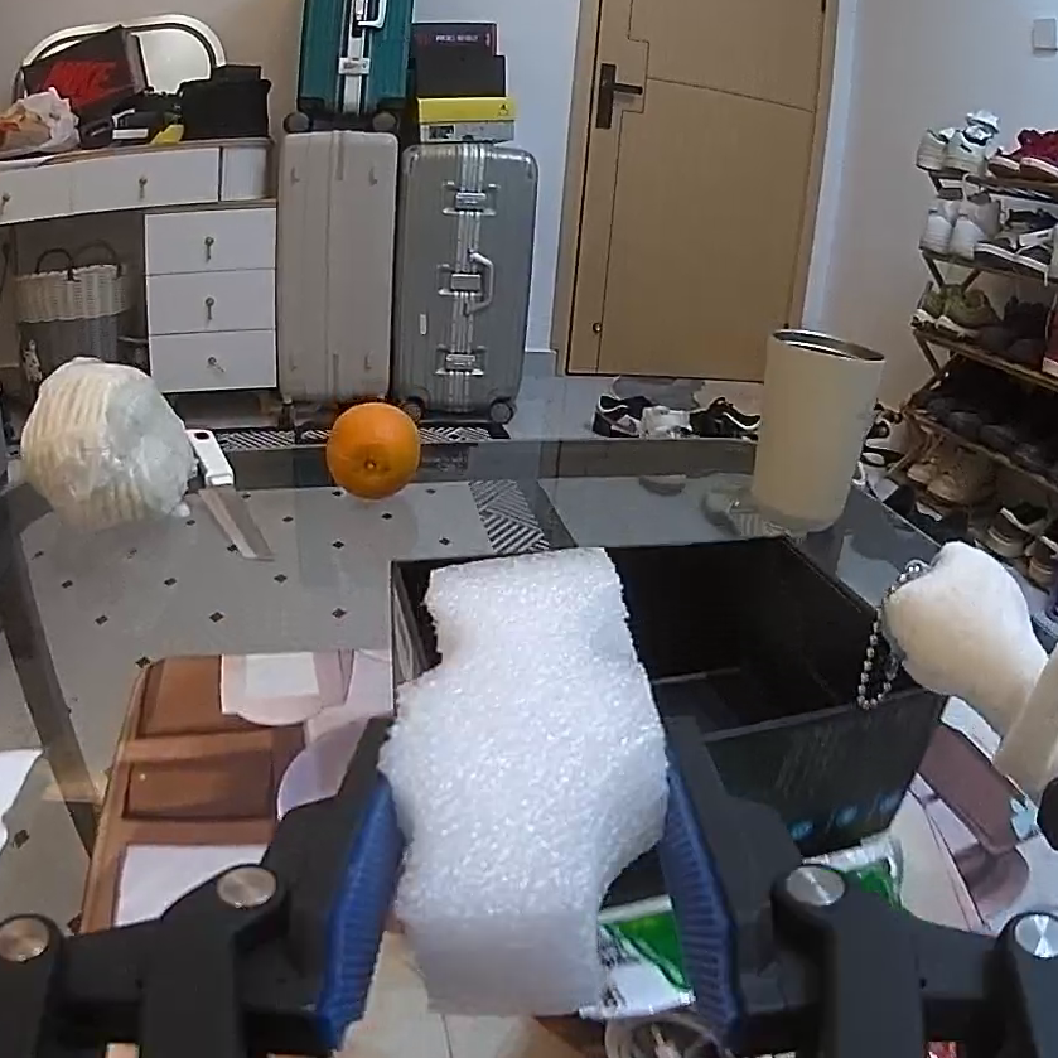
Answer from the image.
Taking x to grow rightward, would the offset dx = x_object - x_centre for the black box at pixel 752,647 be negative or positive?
positive
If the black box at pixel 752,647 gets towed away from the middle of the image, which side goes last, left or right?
left
